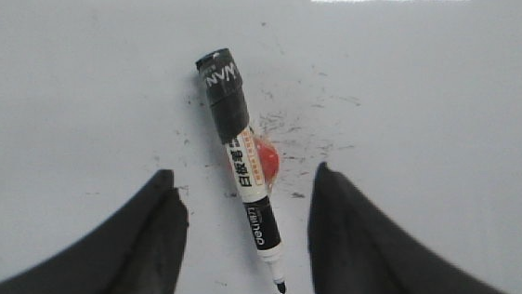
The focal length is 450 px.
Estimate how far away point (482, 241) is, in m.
0.272
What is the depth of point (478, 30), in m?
0.246
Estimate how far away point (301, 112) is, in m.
0.261
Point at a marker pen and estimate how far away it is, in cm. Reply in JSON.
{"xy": [217, 69], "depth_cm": 23.0}
